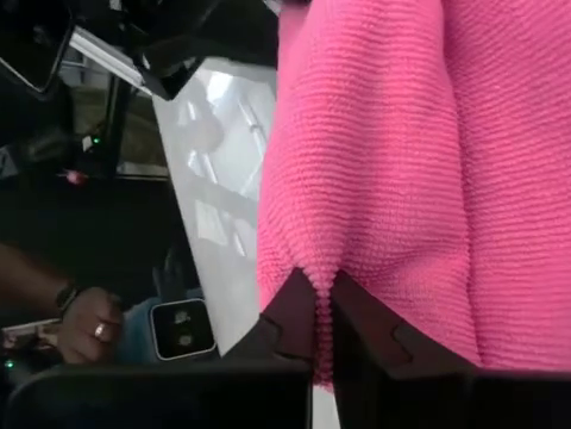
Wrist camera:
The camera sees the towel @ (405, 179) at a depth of 10.5 cm.
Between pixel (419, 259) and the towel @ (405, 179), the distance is 2.3 cm.
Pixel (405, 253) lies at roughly 10.5 cm from the camera.
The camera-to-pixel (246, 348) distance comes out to 6.3 cm.
